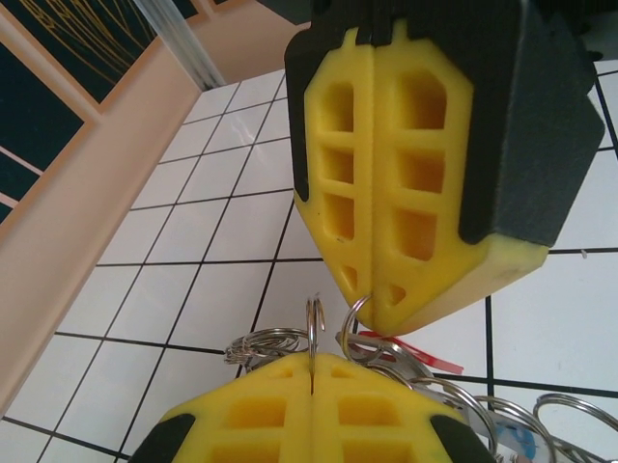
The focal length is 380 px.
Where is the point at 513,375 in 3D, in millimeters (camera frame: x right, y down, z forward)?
(134, 92, 246)

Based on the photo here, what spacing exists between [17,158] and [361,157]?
0.576m

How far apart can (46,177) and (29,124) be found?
0.072m

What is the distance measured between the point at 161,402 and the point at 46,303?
0.278 m

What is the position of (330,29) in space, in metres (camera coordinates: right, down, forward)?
(0.005, -0.042, 0.078)

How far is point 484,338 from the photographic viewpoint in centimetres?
26.7

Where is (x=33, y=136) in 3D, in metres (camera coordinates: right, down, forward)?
(-0.371, -0.132, 0.512)

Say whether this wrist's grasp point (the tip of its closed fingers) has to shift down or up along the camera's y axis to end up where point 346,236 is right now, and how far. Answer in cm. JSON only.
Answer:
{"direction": "up", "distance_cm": 3.3}

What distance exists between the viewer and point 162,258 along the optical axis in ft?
1.571

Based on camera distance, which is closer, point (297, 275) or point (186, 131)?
point (297, 275)

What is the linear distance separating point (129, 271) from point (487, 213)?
50.3cm

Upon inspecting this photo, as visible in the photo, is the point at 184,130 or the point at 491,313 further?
the point at 184,130

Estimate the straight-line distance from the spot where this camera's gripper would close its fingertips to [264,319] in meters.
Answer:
0.270

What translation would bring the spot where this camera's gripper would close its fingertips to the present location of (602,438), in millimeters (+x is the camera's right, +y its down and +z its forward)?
(162, 80, 117)

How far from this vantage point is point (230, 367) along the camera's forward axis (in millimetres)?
340

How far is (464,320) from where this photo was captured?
279 mm

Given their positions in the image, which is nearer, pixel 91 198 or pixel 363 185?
pixel 363 185

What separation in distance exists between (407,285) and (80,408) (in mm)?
432

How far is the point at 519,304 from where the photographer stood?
27.0 cm

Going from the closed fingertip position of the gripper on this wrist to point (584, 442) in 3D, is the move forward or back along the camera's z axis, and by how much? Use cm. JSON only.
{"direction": "forward", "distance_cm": 11.9}

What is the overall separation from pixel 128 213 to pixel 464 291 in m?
0.591

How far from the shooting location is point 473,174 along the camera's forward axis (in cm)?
6.1

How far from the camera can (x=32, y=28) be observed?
0.520 m

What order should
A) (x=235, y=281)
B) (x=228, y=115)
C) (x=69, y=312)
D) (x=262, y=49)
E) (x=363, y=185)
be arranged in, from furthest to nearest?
1. (x=262, y=49)
2. (x=228, y=115)
3. (x=69, y=312)
4. (x=235, y=281)
5. (x=363, y=185)

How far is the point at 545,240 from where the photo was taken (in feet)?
0.262

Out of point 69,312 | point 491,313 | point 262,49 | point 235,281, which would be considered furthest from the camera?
point 262,49

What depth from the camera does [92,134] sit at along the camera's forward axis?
23.04 inches
